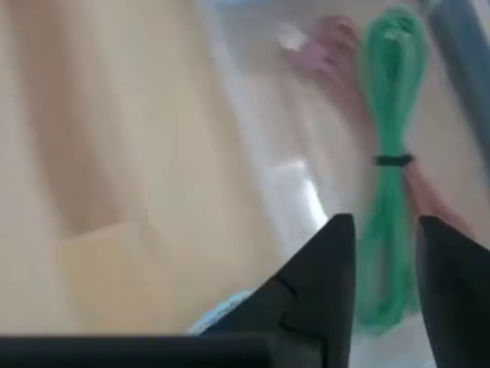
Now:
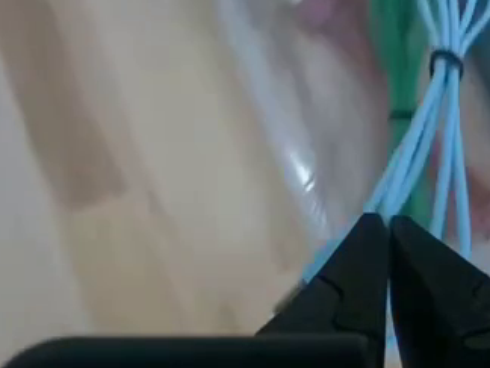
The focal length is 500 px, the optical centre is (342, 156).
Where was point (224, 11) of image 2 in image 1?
[223, 57]
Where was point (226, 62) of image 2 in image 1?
[221, 106]
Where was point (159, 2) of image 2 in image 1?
[163, 49]
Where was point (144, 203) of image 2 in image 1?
[136, 237]
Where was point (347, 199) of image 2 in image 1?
hidden
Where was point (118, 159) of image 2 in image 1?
[115, 195]
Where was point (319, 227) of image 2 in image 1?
hidden
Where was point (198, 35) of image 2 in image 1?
[197, 80]
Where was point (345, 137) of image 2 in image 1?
[333, 179]
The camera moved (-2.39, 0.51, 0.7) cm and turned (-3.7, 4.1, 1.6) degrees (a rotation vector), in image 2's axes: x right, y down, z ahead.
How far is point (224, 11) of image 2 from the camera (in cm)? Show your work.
In image 1: (223, 57)
Lens distortion: small
Corrected for the turn = (223, 57) rotated by (3.7, -4.1, -1.6) degrees = (179, 25)
Disparity in x = 179 − 224 = -45 px
Pixels from centre = 179 − 342 = -163 px
Depth = (focal length × move right − pixels from centre × move ahead) ÷ disparity = (500 × (-2.39) − (-163) × 0.7) ÷ (-45) = (-1195 − (-114.1)) ÷ (-45) = -1080.9 ÷ (-45) = 24.0 cm
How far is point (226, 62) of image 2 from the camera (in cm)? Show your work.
In image 1: (221, 106)
Lens distortion: small
Corrected for the turn = (221, 106) rotated by (3.7, -4.1, -1.6) degrees = (179, 76)
Disparity in x = 179 − 226 = -47 px
Pixels from centre = 179 − 342 = -163 px
Depth = (focal length × move right − pixels from centre × move ahead) ÷ disparity = (500 × (-2.39) − (-163) × 0.7) ÷ (-47) = (-1195 − (-114.1)) ÷ (-47) = -1080.9 ÷ (-47) = 23.0 cm
